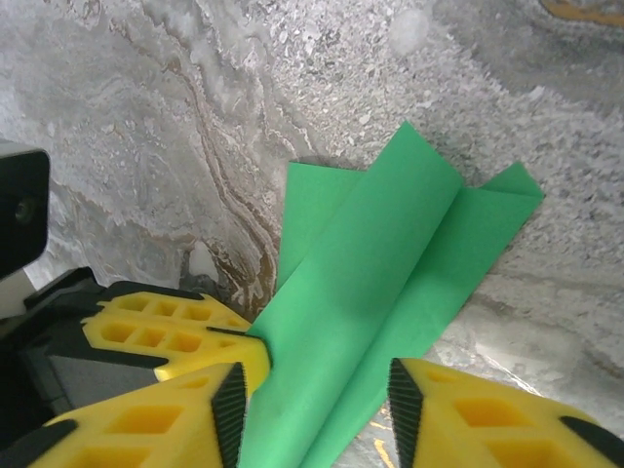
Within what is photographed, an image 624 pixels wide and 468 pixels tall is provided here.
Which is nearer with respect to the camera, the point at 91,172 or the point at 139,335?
the point at 139,335

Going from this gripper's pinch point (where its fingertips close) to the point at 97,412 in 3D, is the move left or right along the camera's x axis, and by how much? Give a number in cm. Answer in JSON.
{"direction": "left", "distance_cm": 3.9}

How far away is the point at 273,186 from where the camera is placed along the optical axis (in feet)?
0.478

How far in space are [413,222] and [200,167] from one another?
10.8cm

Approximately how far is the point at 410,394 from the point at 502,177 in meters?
0.059

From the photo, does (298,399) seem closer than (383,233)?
No

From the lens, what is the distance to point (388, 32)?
0.111 metres

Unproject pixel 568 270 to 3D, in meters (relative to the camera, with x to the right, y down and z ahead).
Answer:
(0.062, 0.009, 0.091)

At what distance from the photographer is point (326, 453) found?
14.0 cm

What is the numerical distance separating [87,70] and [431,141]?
8.51 inches

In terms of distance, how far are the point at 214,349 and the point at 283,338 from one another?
24 mm

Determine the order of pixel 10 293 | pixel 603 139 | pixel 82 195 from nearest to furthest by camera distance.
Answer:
pixel 603 139 < pixel 10 293 < pixel 82 195

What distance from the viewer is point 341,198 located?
0.125 metres

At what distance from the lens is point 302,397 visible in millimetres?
132

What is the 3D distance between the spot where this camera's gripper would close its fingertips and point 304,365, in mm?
38

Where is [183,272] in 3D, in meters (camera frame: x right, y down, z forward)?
(-0.064, 0.019, 0.188)

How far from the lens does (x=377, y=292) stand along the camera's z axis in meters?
0.110

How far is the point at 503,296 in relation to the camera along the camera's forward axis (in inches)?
3.98

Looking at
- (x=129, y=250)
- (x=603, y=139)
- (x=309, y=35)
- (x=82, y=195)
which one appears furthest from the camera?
(x=82, y=195)

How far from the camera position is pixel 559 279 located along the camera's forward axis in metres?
0.093

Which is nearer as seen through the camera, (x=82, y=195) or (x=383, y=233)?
(x=383, y=233)

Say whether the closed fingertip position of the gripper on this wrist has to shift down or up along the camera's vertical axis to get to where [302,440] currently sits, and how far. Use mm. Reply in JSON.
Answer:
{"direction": "down", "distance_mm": 39}

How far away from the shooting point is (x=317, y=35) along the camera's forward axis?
0.414ft

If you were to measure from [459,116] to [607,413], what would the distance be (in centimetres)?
8.2

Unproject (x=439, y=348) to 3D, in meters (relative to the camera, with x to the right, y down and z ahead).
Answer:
(0.038, 0.034, 0.114)

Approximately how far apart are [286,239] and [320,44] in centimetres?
6.8

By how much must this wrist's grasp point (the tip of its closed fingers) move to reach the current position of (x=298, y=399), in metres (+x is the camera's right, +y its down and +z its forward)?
(-0.006, 0.022, 0.039)
